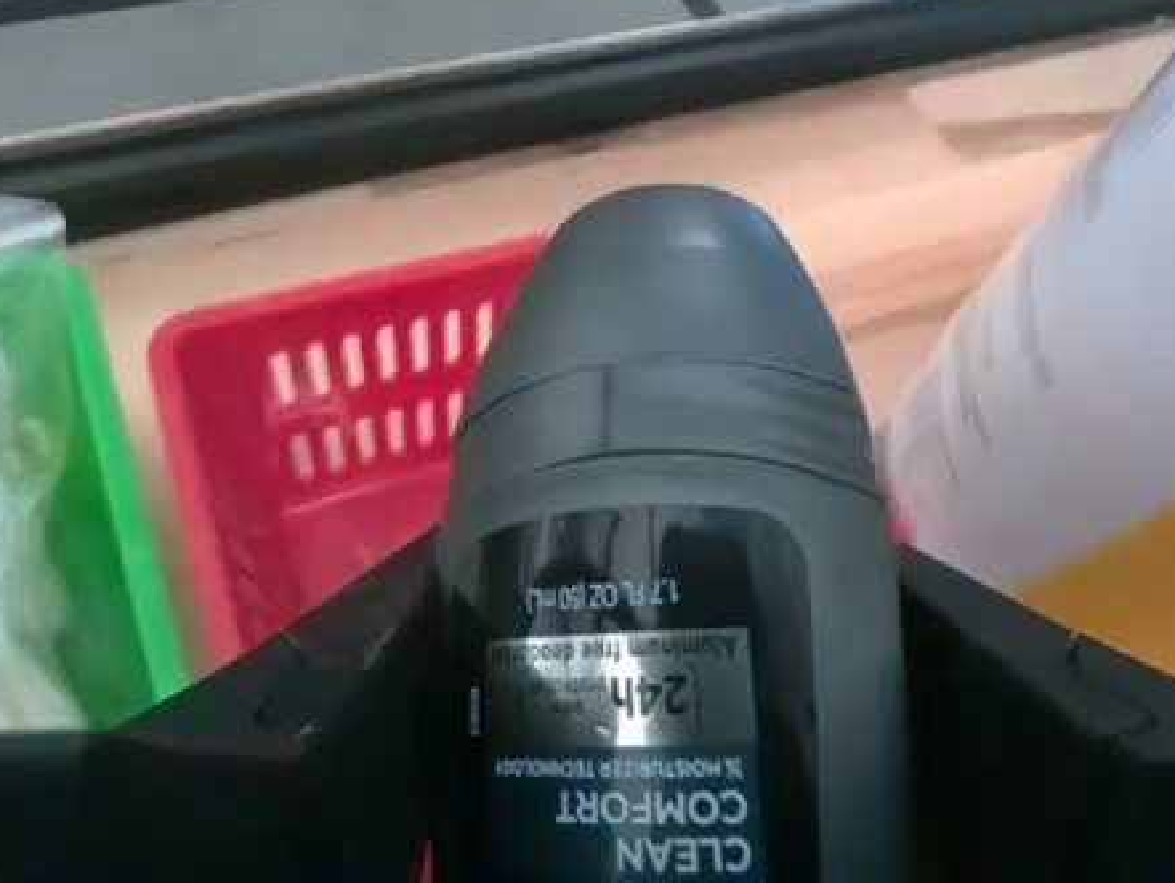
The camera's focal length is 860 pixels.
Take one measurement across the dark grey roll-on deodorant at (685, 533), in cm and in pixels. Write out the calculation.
Physical size ~ 4.4 cm
Endpoints: (439, 533), (889, 533)
Apparent size = 889 - 439 = 450 px
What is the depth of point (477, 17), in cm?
173.0
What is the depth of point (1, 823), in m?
0.035
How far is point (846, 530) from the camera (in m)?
0.076
